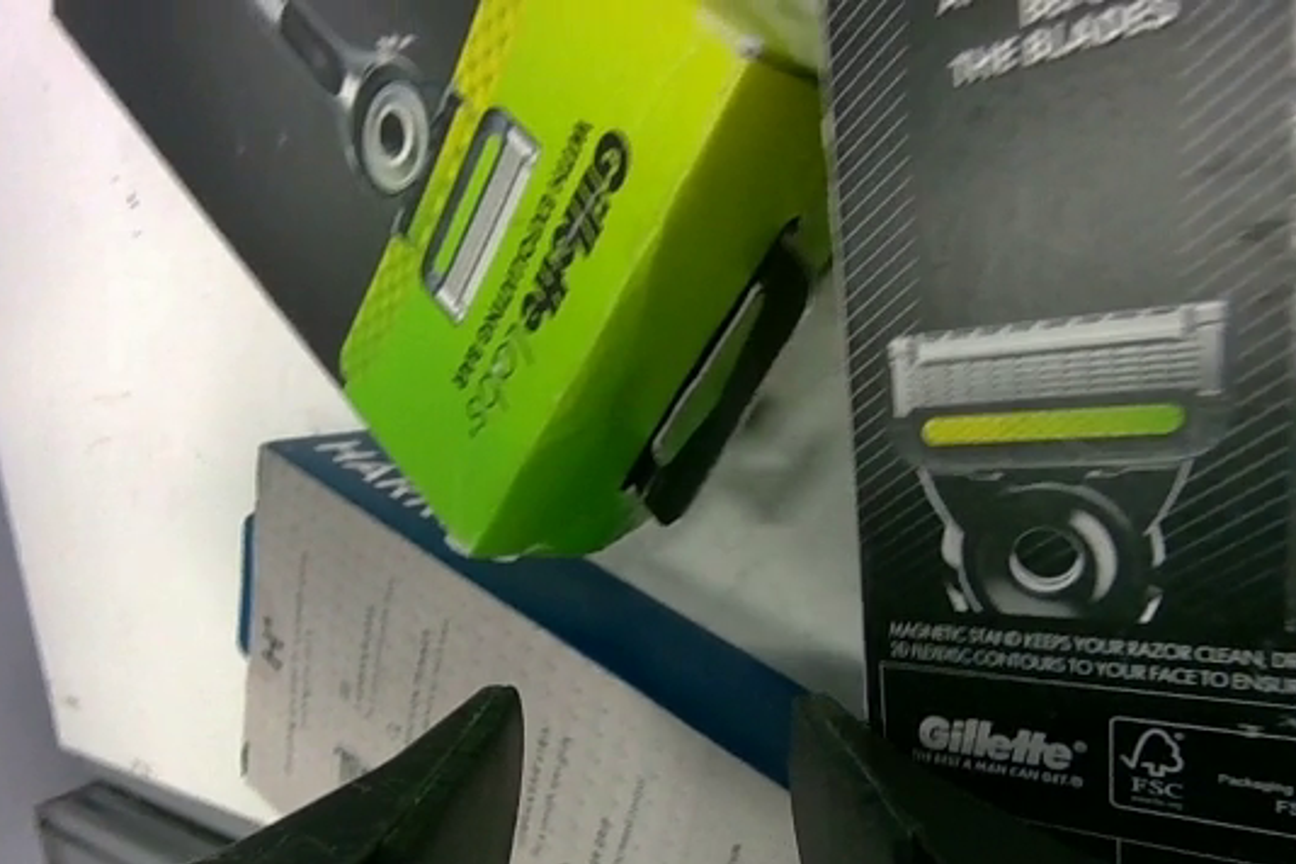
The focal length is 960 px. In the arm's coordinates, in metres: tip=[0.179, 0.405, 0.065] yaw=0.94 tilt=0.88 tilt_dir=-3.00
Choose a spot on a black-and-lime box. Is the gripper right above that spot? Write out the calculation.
Black-and-lime box: pixel (1139, 224)
Where the gripper would land: (827, 612)
Error right in the picture ≈ 0.062 m
Error up in the picture ≈ 0.068 m
Picture right, in the arm's axes = (cos(yaw), sin(yaw)) = (cos(0.94), sin(0.94)) = (0.590, 0.808)
Picture up, in the arm's axes = (-sin(yaw), cos(yaw)) = (-0.808, 0.590)
Move = error right × picture right + error up × picture up = 0.062 × (0.590, 0.808) + 0.068 × (-0.808, 0.590) = (-0.018, 0.090) m
New position = tip + move = (0.179, 0.405) + (-0.018, 0.090) = (0.161, 0.495) m
Length of the move = √((-0.018)² + 0.090²) = 0.092 m
Lined up (within 0.02 m)? 0.092 ≥ 0.02, so no
